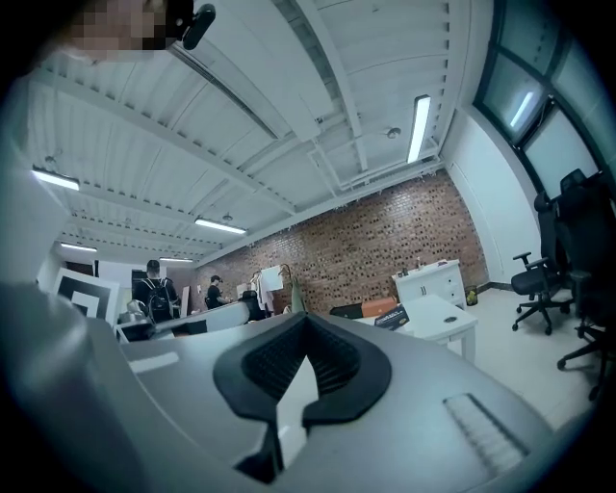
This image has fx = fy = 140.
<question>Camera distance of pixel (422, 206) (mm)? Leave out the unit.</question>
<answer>2234</answer>
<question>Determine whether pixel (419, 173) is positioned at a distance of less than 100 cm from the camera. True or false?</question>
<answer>false</answer>
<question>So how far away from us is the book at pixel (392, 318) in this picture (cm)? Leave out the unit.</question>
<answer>59.2</answer>
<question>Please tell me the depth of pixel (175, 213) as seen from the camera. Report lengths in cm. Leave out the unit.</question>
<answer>231.1</answer>
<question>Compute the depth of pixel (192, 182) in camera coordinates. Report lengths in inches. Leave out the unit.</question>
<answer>73.7</answer>
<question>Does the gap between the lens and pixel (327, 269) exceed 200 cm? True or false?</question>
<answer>true</answer>
